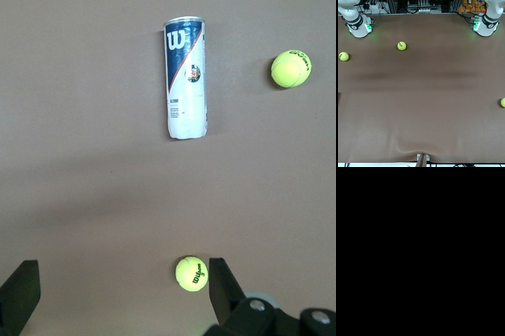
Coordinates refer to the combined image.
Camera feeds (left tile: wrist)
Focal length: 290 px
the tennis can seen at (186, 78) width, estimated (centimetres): 6.9
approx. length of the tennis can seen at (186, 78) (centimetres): 21.0
